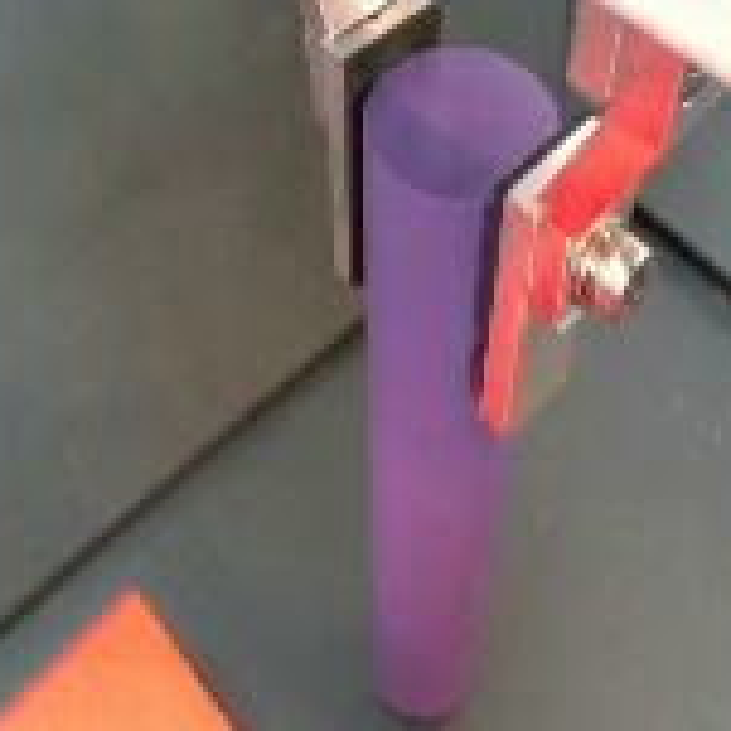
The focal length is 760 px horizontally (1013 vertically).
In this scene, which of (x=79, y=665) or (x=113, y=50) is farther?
(x=113, y=50)

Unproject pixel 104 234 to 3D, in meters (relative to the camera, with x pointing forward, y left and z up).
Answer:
(0.281, 0.094, 0.035)

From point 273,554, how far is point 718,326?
0.692 ft

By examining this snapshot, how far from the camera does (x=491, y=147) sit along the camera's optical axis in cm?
13.6

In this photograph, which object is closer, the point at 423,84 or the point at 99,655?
the point at 423,84

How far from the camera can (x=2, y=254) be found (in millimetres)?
264

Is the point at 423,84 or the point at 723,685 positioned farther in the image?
the point at 723,685

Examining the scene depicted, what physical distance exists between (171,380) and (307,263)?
67mm

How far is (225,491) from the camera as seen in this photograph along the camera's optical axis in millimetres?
297

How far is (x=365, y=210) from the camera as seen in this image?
14.6cm

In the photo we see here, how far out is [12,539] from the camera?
26.3 centimetres

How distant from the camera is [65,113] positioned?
0.28m

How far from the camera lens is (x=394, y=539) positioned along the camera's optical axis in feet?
0.63

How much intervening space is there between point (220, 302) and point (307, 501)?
0.07 meters

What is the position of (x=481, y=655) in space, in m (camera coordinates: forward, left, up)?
(0.258, -0.041, -0.076)

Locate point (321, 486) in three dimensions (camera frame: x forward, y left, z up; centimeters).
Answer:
(29.7, 1.7, -3.6)

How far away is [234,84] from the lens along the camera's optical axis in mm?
305

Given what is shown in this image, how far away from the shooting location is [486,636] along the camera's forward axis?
0.26 m

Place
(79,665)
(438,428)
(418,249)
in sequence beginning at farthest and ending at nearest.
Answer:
(79,665)
(438,428)
(418,249)

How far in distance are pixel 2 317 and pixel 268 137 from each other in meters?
0.11

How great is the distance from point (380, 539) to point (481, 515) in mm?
32

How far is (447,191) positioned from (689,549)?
0.20 m

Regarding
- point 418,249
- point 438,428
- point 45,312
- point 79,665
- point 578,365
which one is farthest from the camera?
point 578,365
